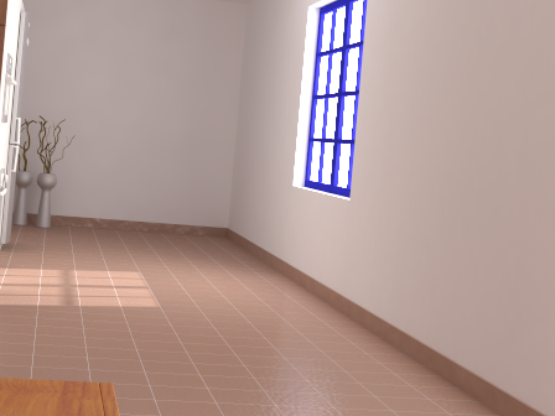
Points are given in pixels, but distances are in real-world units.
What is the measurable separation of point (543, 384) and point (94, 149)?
7813mm

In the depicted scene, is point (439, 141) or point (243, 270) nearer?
point (439, 141)

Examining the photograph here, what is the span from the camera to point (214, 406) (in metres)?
4.25

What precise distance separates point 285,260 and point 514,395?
444 centimetres

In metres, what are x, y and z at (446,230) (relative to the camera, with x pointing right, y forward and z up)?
(0.81, 5.34, -0.11)

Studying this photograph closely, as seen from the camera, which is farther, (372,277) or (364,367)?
(372,277)

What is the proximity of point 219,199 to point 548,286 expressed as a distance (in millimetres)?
7626

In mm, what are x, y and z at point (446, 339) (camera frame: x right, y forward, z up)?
(794, 5244, -618)

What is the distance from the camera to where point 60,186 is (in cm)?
1133

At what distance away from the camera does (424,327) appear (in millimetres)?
5558

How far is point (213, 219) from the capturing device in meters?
11.7

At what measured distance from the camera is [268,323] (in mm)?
6314

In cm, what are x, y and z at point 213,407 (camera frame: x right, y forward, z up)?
(-24, 423, -76)

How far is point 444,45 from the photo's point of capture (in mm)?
5548

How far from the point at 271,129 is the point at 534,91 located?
5411 millimetres

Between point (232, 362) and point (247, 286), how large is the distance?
2726mm

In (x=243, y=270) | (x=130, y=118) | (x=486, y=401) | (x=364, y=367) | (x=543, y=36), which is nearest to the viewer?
(x=543, y=36)

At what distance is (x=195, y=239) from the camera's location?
11.1m

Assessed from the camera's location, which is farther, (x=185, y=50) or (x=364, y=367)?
(x=185, y=50)

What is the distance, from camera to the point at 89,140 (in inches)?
447

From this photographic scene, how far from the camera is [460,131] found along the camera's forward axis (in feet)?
17.2

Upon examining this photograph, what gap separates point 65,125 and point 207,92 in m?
1.53

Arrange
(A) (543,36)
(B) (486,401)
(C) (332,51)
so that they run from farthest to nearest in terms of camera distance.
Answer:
(C) (332,51)
(B) (486,401)
(A) (543,36)
